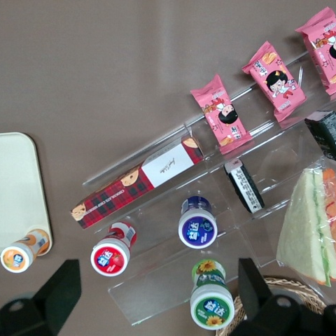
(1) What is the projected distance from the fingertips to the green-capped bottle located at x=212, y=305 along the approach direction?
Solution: The green-capped bottle located at x=212, y=305: 0.162 meters.
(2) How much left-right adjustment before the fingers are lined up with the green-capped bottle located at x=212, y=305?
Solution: Looks like 0.051 meters to the right.
